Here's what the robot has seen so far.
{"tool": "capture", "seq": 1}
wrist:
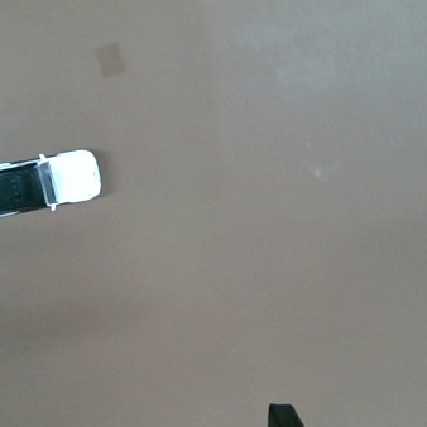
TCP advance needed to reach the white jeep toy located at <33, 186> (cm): 33
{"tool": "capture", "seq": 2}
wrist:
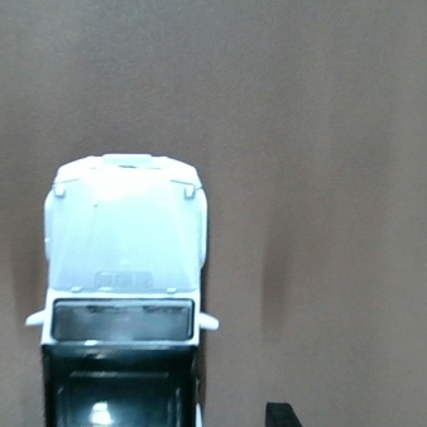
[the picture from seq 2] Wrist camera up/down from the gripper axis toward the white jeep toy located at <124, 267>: up
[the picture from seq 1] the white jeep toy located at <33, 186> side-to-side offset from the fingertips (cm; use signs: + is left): +11
